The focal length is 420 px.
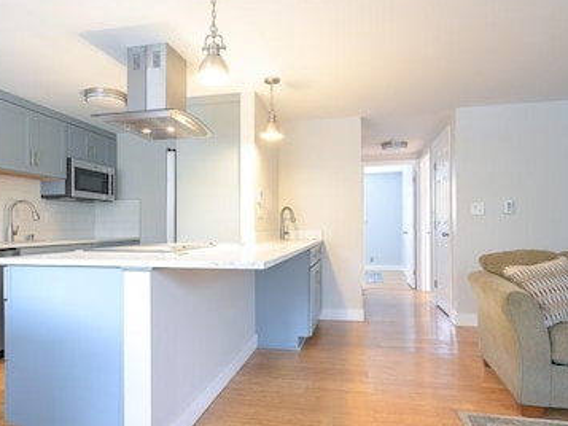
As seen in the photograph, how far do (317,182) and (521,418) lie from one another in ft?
9.23

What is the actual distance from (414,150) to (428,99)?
8.33 ft

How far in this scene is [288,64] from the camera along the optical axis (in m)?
2.94

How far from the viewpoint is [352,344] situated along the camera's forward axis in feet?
11.7

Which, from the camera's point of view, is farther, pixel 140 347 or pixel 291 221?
pixel 291 221

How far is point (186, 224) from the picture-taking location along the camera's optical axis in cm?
364

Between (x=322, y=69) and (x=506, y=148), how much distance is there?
2.18m

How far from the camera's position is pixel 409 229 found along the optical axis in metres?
7.65

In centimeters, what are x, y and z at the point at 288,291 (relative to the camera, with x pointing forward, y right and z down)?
(346, 2, 65)

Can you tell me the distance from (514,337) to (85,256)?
2.19 meters

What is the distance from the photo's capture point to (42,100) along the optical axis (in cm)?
354

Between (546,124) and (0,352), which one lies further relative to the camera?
(546,124)

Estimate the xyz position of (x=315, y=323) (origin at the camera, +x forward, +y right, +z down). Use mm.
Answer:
(3897, 271, 1015)

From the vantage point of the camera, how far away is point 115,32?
2.35 meters

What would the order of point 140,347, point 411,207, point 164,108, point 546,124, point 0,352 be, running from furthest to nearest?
point 411,207
point 546,124
point 0,352
point 164,108
point 140,347

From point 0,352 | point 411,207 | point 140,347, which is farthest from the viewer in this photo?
point 411,207

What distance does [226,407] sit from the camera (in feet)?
7.39

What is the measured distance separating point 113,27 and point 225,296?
5.60 ft

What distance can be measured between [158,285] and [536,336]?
6.29ft

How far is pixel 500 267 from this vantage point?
119 inches

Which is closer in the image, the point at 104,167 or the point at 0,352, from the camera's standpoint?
the point at 0,352

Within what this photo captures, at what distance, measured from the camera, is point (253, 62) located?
2.88 m

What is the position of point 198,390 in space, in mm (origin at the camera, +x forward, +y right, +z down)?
(2158, -457, 928)
